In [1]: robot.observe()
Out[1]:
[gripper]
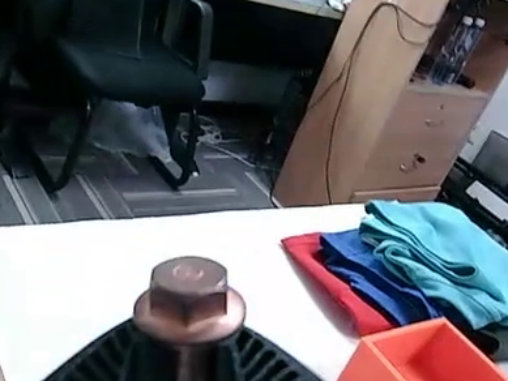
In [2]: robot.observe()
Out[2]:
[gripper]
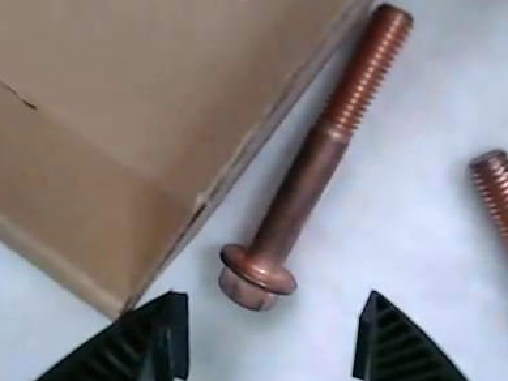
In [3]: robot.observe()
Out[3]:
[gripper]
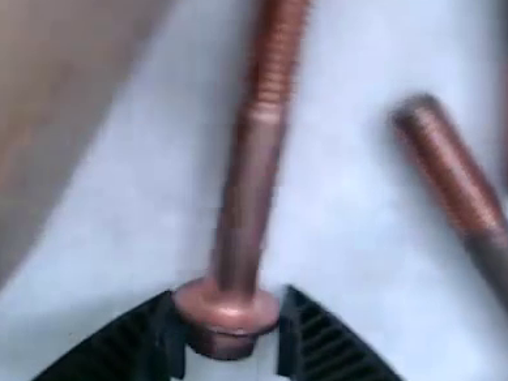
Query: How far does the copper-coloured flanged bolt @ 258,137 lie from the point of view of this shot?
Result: 4.0 inches.
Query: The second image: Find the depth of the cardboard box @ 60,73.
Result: 6.0 inches.
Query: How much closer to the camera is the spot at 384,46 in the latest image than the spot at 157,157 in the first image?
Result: 75.7 inches.
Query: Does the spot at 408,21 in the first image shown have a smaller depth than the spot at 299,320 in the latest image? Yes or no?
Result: No.
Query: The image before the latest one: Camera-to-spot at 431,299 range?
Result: 6.0 inches.
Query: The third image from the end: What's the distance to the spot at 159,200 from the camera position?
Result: 71.3 inches.
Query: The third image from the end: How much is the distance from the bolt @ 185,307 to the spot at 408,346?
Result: 15.6 inches.
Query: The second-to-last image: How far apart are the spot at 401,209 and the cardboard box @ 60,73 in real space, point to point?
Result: 3.6 inches.
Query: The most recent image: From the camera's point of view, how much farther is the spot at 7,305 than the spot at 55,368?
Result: 1.0 inches.
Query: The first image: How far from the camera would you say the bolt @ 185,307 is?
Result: 4.4 inches.
